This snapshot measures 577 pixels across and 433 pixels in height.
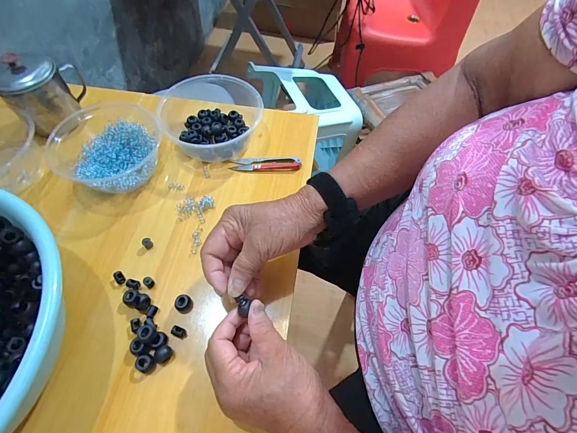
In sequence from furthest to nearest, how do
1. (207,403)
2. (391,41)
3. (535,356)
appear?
(391,41) → (207,403) → (535,356)

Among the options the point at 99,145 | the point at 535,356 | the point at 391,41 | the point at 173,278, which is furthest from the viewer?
the point at 391,41

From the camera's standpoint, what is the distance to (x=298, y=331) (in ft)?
2.68

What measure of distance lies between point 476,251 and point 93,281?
383 mm

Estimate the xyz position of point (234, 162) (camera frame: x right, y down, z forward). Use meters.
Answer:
(-0.078, -0.078, 0.451)

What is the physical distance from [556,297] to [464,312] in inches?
1.74

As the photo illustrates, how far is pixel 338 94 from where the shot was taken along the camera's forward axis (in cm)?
90.4

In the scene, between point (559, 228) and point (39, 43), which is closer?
point (559, 228)

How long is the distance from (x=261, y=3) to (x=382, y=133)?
1.23 metres

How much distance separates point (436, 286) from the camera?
20.3 cm

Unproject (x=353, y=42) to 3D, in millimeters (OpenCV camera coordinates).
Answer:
(216, -580, 1039)

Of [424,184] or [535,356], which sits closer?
[535,356]

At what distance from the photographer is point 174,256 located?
379mm

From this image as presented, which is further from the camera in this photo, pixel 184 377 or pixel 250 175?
pixel 250 175

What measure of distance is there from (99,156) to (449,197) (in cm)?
42.4

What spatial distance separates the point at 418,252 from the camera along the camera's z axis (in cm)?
23.5

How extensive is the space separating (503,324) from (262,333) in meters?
0.18

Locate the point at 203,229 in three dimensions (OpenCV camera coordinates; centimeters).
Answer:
(-10.8, 1.6, 39.8)

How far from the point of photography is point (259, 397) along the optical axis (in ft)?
0.81

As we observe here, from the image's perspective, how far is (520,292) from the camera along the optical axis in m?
0.17

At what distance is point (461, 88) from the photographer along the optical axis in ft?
0.95

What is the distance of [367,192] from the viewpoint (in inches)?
12.23

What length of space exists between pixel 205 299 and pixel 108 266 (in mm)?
125
